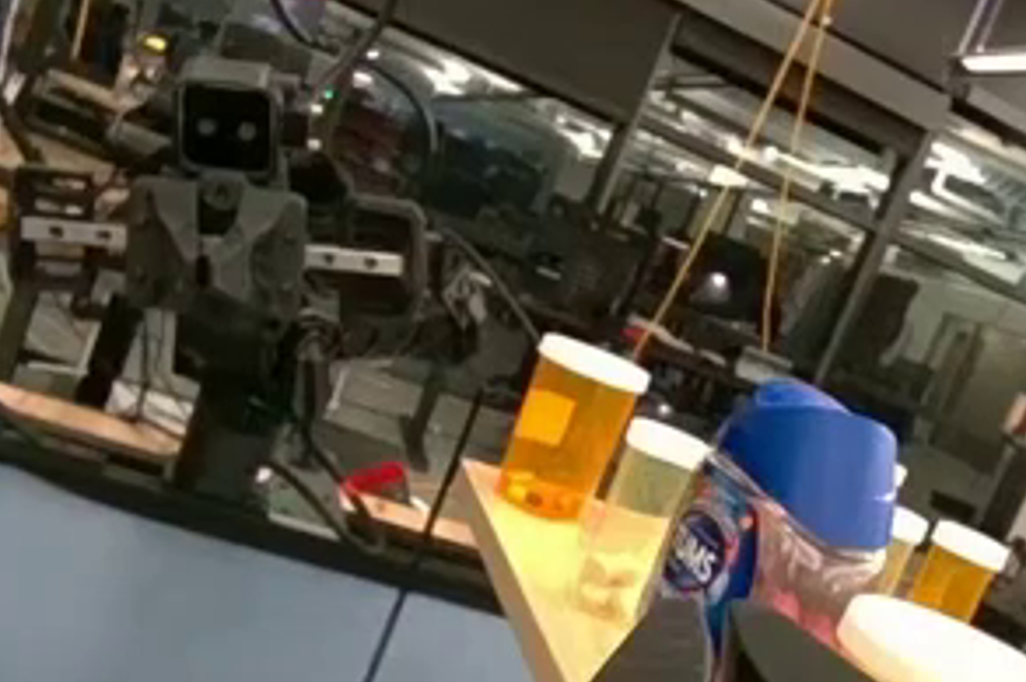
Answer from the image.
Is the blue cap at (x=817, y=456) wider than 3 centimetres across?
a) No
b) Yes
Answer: b)
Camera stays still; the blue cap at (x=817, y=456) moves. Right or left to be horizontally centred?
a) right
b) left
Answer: b)
